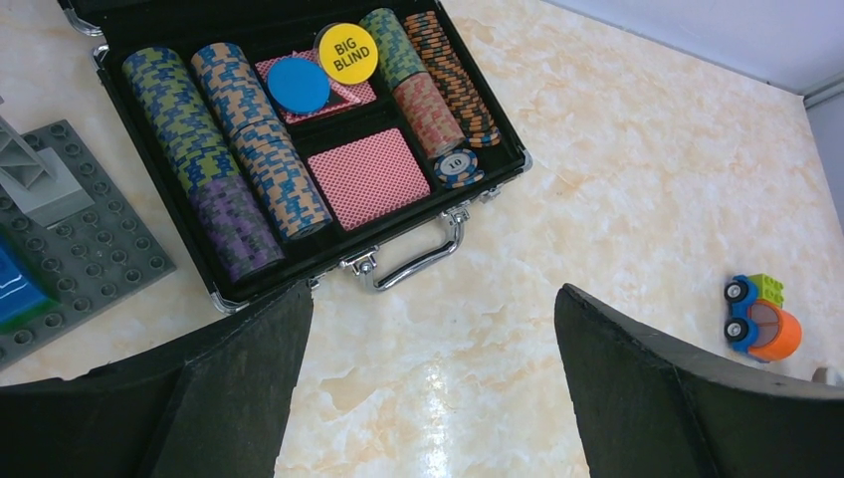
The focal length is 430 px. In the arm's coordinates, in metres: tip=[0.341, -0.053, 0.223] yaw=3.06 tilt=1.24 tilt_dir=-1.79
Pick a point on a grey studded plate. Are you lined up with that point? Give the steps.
Grey studded plate: pixel (70, 249)
Going straight down, the gripper lands at: (327, 349)
Error right in the image: about -0.172 m
Error up in the image: about 0.054 m
Image right, in the arm's axes = (cos(yaw), sin(yaw)) = (cos(3.06), sin(3.06)) = (-0.997, 0.082)
Image up, in the arm's axes = (-sin(yaw), cos(yaw)) = (-0.082, -0.997)
Move = error right * image right + error up * image up = -0.172 * (-0.997, 0.082) + 0.054 * (-0.082, -0.997) = (0.167, -0.068) m
Target = tip + move = (0.341, -0.053) + (0.167, -0.068) = (0.508, -0.121) m
Length of the move = sqrt(0.167^2 + (-0.068)^2) = 0.180 m
Lined up (within 0.02 m)? 0.180 >= 0.02, so no
